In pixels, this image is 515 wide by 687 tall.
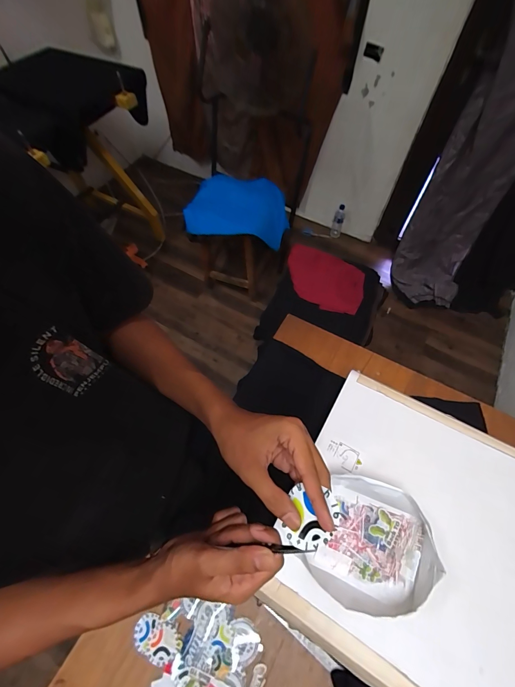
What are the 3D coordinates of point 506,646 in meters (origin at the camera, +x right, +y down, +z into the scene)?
(0.326, 0.396, 0.415)

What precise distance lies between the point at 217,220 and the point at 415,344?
1.251 meters

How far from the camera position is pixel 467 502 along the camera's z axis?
501 mm

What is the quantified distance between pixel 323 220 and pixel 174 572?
2.216 metres

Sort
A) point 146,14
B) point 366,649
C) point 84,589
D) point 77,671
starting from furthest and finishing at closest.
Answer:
point 146,14 → point 77,671 → point 366,649 → point 84,589

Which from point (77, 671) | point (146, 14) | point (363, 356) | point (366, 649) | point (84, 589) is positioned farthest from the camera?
point (146, 14)

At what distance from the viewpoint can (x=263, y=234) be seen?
1506mm

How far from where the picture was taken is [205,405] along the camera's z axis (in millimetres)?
360

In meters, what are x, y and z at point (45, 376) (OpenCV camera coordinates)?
(-0.174, 0.027, 0.261)

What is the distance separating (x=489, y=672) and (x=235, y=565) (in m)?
0.399

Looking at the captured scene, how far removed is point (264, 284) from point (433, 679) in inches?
68.53

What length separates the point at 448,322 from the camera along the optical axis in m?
1.828

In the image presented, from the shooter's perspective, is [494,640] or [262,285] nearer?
[494,640]

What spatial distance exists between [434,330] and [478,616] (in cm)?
158.7

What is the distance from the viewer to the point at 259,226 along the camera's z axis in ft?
4.961

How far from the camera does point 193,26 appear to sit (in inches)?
56.18

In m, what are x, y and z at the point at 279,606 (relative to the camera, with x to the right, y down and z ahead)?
(0.031, 0.369, 0.446)

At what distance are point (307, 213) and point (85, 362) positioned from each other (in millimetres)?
2168

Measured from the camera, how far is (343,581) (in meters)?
0.449

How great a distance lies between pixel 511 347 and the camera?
172.8 cm

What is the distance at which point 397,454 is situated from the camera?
0.539 metres

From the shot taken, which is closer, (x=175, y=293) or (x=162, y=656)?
(x=162, y=656)

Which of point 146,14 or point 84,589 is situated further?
point 146,14
